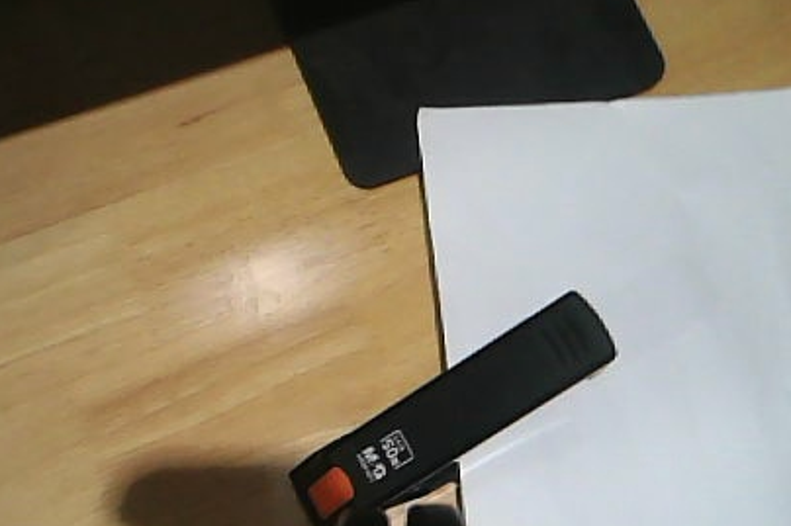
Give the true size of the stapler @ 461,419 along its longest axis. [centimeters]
14.6
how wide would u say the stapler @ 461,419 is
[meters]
0.032
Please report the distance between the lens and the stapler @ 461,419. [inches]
15.0
